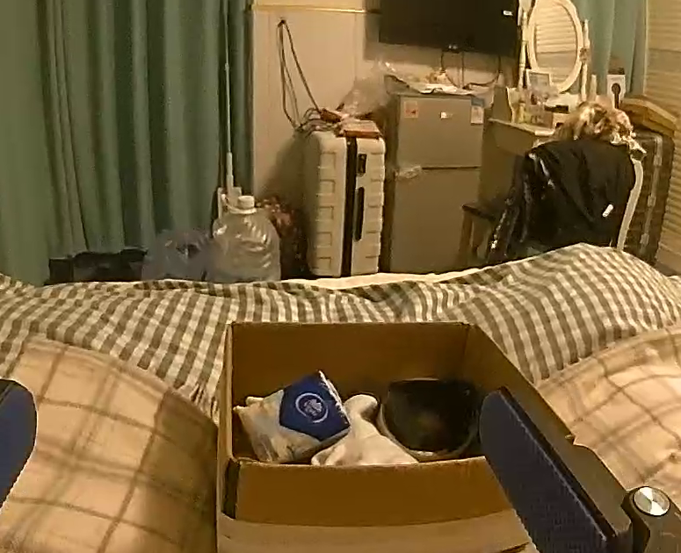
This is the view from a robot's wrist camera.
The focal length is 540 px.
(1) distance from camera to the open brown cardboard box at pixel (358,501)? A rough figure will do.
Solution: Approximately 28 centimetres.
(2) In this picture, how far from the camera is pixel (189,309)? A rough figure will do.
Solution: The depth is 56 centimetres.
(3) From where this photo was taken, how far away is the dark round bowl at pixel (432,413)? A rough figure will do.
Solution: The dark round bowl at pixel (432,413) sits about 44 centimetres away.
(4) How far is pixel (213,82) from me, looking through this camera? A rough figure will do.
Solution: About 223 centimetres.
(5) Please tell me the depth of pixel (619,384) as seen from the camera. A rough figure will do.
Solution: Approximately 46 centimetres.
